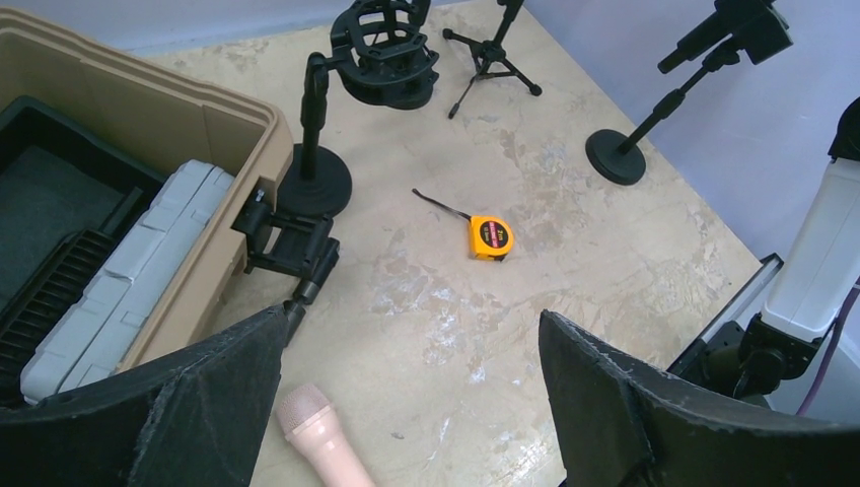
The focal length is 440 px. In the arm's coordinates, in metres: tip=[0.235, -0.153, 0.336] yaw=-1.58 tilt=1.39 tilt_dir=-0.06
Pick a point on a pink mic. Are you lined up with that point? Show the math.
Pink mic: at (308, 421)
Where the gripper would land, going straight down: (338, 436)
Gap right in the image ≈ -0.028 m
Gap up in the image ≈ 0.010 m
Image right, in the arm's axes = (cos(yaw), sin(yaw)) = (cos(-1.58), sin(-1.58)) = (-0.009, -1.000)
Image up, in the arm's axes = (-sin(yaw), cos(yaw)) = (1.000, -0.009)
Move = gap right × image right + gap up × image up = -0.028 × (-0.009, -1.000) + 0.010 × (1.000, -0.009) = (0.010, 0.028) m
New position = tip + move = (0.235, -0.153) + (0.010, 0.028) = (0.245, -0.125) m
Length of the move = √(0.010² + 0.028²) = 0.030 m
Lined up (within 0.02 m)? 0.030 ≥ 0.02, so no
